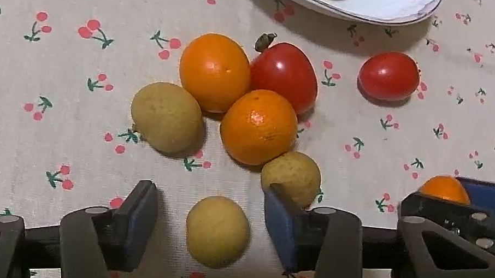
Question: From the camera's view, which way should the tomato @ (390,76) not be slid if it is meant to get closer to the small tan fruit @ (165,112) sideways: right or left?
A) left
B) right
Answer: B) right

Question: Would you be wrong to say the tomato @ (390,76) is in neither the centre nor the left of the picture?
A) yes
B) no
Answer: B) no

